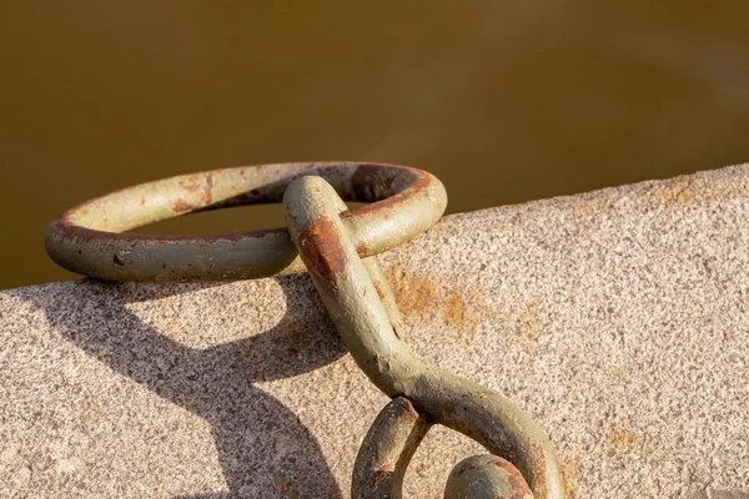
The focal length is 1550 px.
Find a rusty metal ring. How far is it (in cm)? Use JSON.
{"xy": [237, 252], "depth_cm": 55.4}
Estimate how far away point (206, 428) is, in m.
0.564
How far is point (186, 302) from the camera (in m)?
0.590
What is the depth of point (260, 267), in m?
0.555
